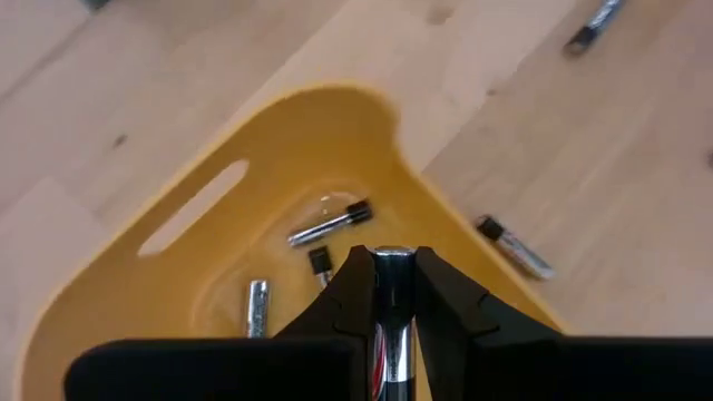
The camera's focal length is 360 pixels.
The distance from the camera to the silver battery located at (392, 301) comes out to 9.3 centimeters.
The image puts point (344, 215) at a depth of 18.5 centimeters.
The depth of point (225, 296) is 17.7 centimeters.
